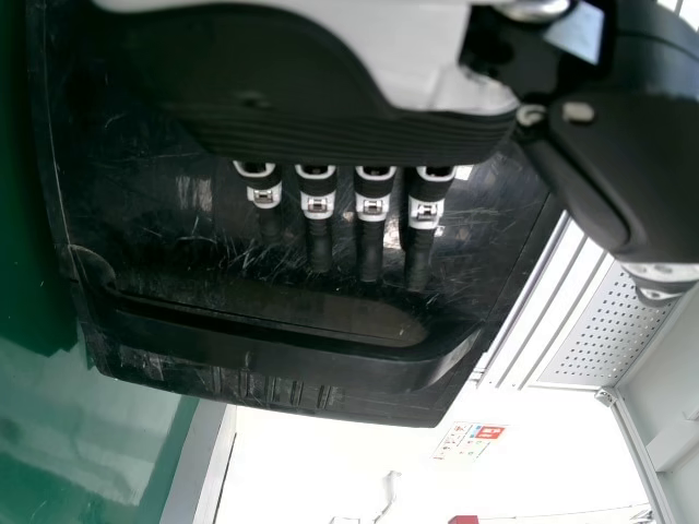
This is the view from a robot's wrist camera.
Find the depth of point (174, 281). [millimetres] about 194 mm
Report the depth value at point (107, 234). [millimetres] about 179 mm
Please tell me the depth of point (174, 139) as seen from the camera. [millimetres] about 157 mm
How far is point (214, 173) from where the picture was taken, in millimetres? about 166 mm
